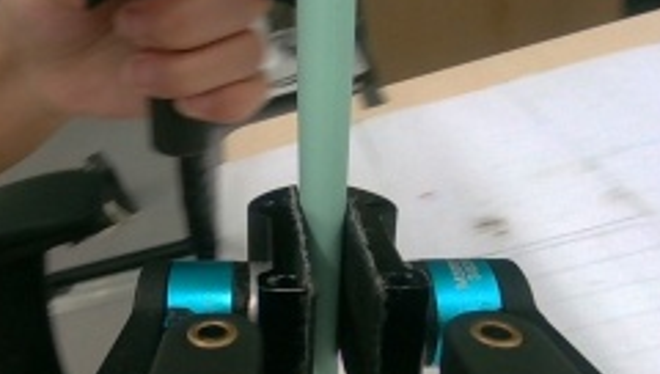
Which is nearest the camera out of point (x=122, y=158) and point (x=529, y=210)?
Point (x=529, y=210)
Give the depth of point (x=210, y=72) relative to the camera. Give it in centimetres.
About 21.5 cm
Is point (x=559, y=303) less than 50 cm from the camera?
Yes
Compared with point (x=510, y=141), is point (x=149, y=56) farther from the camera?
No
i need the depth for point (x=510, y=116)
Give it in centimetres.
About 47.7 cm
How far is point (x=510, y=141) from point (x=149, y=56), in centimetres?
About 30.3 cm
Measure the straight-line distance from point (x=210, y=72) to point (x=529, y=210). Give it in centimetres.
About 23.5 cm
